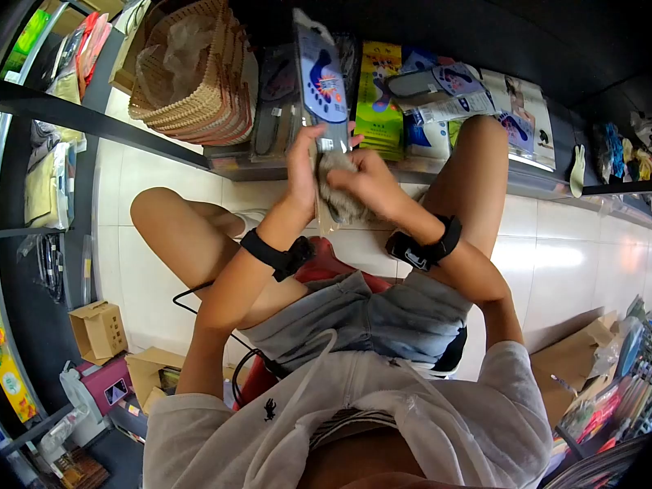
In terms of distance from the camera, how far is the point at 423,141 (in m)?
0.48

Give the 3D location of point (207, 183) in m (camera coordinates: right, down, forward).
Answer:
(-0.426, -0.219, 0.818)

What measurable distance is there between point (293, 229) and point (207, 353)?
0.18 metres

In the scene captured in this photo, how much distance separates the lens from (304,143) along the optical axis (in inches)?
9.86

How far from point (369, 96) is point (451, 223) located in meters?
0.35

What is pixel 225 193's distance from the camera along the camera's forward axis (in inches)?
31.59

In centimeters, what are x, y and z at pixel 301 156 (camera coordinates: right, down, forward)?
(-2.6, -9.3, 25.4)

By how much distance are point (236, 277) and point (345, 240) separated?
0.56m

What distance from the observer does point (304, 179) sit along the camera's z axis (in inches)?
10.34

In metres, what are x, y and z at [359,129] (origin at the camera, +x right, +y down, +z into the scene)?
(0.069, -0.230, 0.463)

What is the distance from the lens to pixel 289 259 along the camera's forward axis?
12.72 inches

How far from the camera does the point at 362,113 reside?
18.26 inches

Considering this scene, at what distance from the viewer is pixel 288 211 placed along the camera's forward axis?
27.5 cm

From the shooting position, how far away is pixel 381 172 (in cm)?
25.4

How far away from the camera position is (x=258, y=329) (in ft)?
1.17
